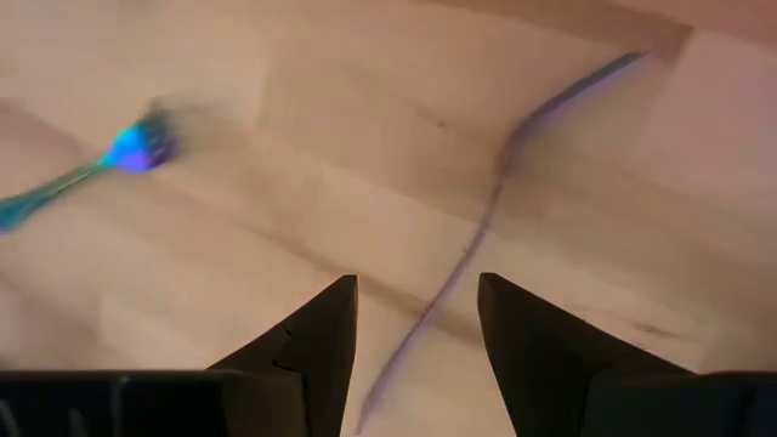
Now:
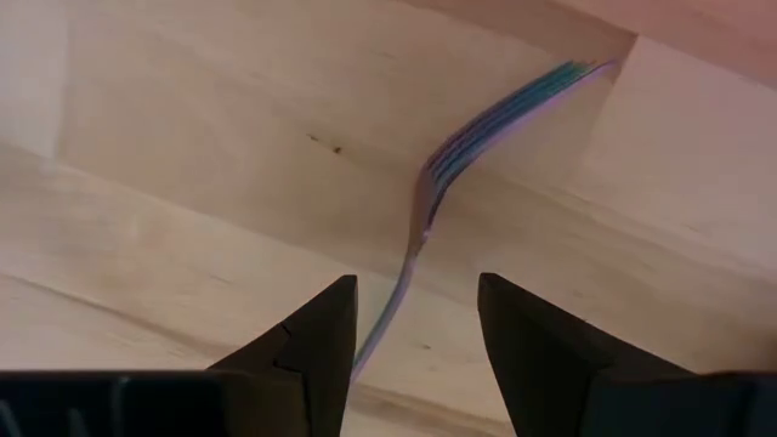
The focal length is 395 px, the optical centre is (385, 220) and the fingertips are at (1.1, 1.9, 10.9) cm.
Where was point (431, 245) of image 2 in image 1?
[507, 198]
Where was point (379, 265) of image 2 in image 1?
[465, 211]
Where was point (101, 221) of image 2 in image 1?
[282, 174]
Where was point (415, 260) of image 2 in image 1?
[494, 208]
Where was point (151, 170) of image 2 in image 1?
[317, 139]
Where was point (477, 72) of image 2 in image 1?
[550, 64]
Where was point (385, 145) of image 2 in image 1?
[476, 120]
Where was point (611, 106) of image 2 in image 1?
[667, 87]
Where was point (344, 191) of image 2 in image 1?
[443, 155]
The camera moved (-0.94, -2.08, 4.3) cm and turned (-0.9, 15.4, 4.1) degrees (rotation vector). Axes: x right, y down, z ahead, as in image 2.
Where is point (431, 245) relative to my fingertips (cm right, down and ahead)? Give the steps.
In image 1: (507, 198)
Lens distortion: small
Corrected for the turn = (507, 198) rotated by (0.9, -15.4, -4.1) degrees = (395, 188)
Shift in y = 188 - 245 = -57 px
Pixels from centre = 188 - 220 = -32 px
Depth = (focal length * move down - pixels from centre * move ahead) / shift = (395 * (-2.08) - (-32) * 4.3) / (-57) = (-821.6 - (-137.6)) / (-57) = -684 / (-57) = 12.0 cm
Right of the camera = (x - centre x) * depth / focal length = (431 - 385) * 12.0 / 395 = 1.4 cm
Down from the camera = (y - centre y) * depth / focal length = (245 - 220) * 12.0 / 395 = 0.8 cm
From the fingertips = (right, down, depth) - fingertips = (1.4, 0.8, 12.0) - (1.1, 1.9, 10.9) = (0.3, -1.1, 1.1) cm
Would closing now pinch that exact spot? maybe
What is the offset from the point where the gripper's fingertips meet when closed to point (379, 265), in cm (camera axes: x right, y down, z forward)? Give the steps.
In image 1: (465, 211)
Lens distortion: small
Corrected for the turn = (465, 211) rotated by (0.9, -15.4, -4.1) degrees = (357, 203)
Shift in y = 203 - 265 = -62 px
Pixels from centre = 203 - 220 = -17 px
Depth = (focal length * move down - pixels from centre * move ahead) / shift = (395 * (-2.08) - (-17) * 4.3) / (-62) = (-821.6 - (-73.1)) / (-62) = -748.5 / (-62) = 12.1 cm
Right of the camera = (x - centre x) * depth / focal length = (379 - 385) * 12.1 / 395 = -0.2 cm
Down from the camera = (y - centre y) * depth / focal length = (265 - 220) * 12.1 / 395 = 1.4 cm
From the fingertips = (right, down, depth) - fingertips = (-0.2, 1.4, 12.1) - (1.1, 1.9, 10.9) = (-1.3, -0.5, 1.2) cm
Would closing now pinch that exact spot? maybe
